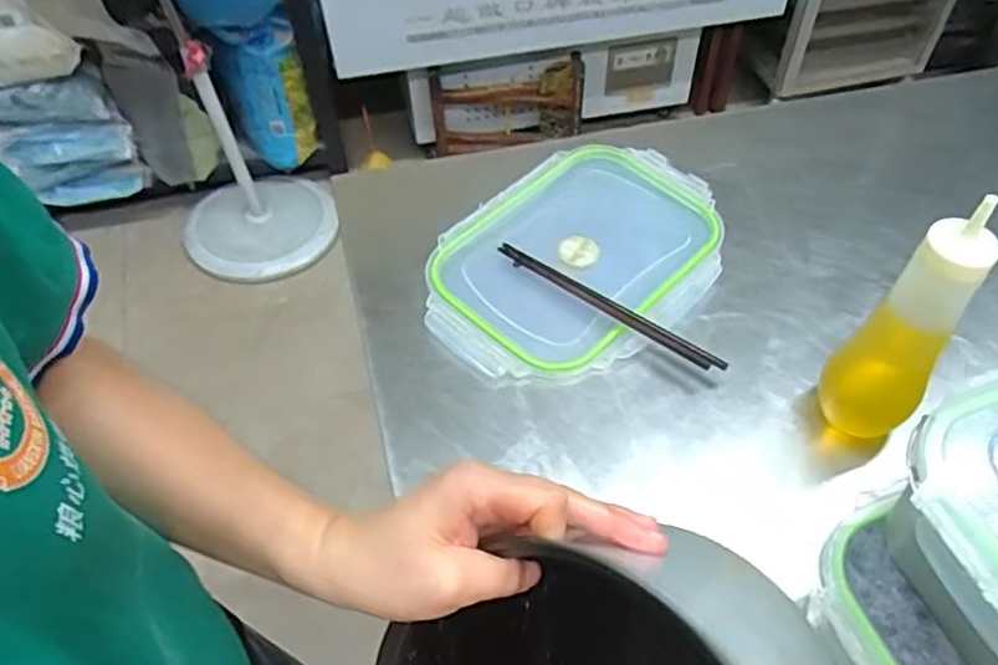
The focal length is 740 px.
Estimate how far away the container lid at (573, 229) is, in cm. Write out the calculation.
Opposite edges: (424, 267), (722, 267)
Physical span: about 29.2 cm
Span in the image = 722 - 424 = 298 px
Depth = focal length * physical span / span in the image = 740 * 29.2 / 298 = 72.5 cm
